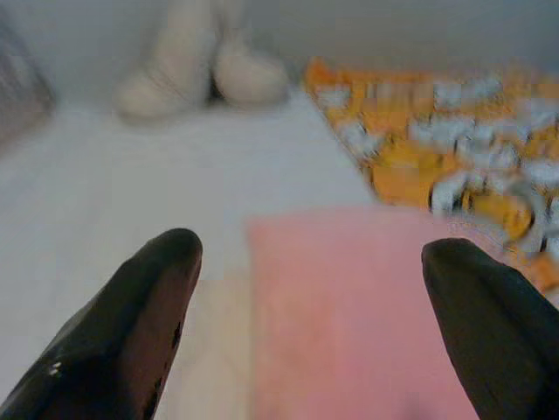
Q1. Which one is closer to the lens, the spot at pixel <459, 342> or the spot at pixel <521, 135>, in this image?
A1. the spot at pixel <459, 342>

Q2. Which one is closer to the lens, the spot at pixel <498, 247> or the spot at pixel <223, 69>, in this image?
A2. the spot at pixel <498, 247>

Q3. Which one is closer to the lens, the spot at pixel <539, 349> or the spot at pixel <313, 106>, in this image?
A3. the spot at pixel <539, 349>

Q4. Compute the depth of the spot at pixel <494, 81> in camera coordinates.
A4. 40.2 inches

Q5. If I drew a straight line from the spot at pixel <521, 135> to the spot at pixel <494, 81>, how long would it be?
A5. 15.1 inches

